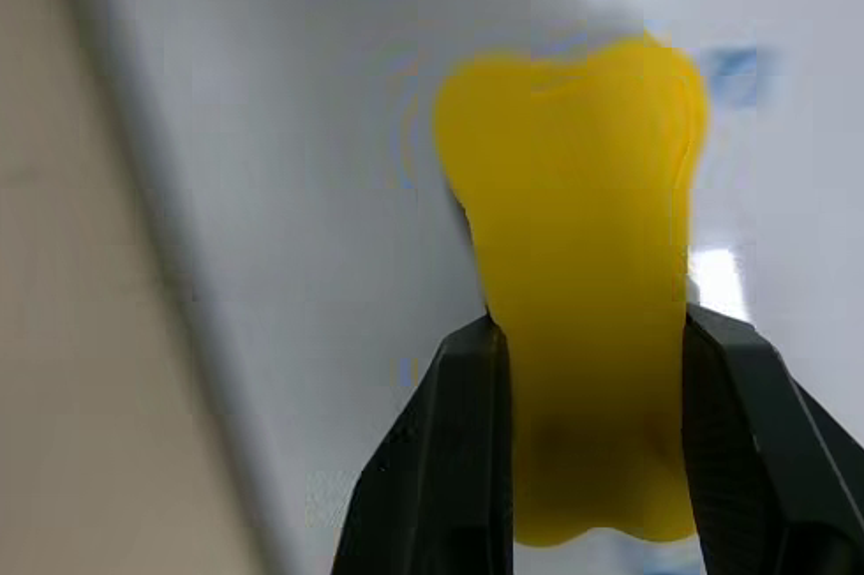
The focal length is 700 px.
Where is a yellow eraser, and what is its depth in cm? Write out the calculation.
Pixel: (577, 276)
Opposite edges: (567, 60), (588, 529)
Apparent size = √((588 − 567)² + (529 − 60)²) = 469 px
Physical size ≈ 6.1 cm
Distance from the camera = focal length × physical size / apparent size = 700 × 6.1 / 469 = 9.1 cm
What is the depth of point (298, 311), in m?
0.117
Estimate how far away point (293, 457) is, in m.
0.125
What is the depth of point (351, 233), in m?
0.115
